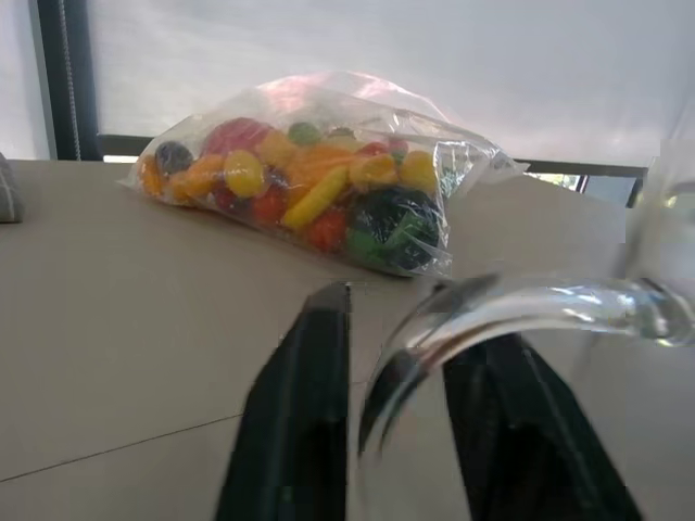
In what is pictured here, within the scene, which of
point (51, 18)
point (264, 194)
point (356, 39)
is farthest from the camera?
point (356, 39)

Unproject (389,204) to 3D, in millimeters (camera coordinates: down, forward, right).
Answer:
(-36, 259, 25)

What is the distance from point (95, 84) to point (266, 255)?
45.5 centimetres

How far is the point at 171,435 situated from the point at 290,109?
302 millimetres

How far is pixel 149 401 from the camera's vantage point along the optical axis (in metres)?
0.15

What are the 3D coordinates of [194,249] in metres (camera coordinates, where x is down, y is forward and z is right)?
(-0.009, 0.262, -0.094)

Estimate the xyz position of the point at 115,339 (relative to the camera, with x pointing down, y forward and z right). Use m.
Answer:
(0.031, 0.173, -0.095)

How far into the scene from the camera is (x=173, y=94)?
1.949 feet

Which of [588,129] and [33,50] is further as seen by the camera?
[588,129]

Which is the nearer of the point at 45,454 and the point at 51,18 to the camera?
the point at 45,454

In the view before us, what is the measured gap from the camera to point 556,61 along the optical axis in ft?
2.72

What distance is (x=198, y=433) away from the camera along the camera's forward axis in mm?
136

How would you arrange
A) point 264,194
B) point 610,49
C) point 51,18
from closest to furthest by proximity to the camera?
1. point 264,194
2. point 51,18
3. point 610,49

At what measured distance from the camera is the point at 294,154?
299 mm

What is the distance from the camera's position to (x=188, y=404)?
0.15 m

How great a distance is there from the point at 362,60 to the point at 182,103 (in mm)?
290

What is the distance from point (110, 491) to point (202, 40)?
609 millimetres

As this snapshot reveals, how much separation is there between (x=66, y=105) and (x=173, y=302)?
1.583 feet

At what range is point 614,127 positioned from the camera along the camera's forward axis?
0.94m

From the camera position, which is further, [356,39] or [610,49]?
[610,49]

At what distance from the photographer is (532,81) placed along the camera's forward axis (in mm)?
830

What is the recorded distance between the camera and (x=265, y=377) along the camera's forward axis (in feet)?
0.23

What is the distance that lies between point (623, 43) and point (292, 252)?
94.9 centimetres
